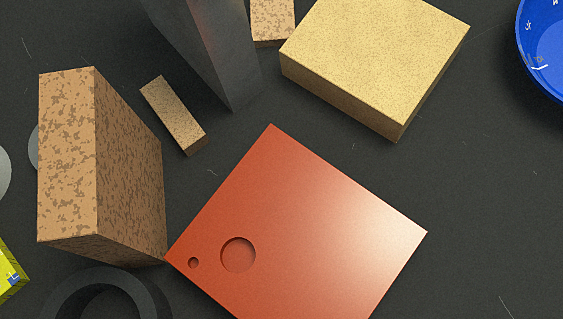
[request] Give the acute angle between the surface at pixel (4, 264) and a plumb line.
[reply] 89°.
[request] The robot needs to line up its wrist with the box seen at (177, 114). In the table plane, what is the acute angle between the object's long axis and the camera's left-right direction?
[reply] 53°.
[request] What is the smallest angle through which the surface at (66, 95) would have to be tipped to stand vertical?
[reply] 90°.
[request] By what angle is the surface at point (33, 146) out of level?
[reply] 0°.
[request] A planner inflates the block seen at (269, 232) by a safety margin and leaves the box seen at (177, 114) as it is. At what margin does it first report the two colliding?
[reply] 5 cm.
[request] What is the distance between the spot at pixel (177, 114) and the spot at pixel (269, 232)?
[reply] 16 cm.
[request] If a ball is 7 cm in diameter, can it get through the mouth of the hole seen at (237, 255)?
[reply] Nope.
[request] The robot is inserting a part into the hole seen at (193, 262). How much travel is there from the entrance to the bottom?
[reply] 1 cm.
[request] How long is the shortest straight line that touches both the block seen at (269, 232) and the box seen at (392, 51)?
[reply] 6 cm.
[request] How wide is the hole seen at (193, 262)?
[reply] 1 cm.
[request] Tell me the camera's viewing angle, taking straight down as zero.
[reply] 18°.
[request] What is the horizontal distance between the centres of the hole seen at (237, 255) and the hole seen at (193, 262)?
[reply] 4 cm.
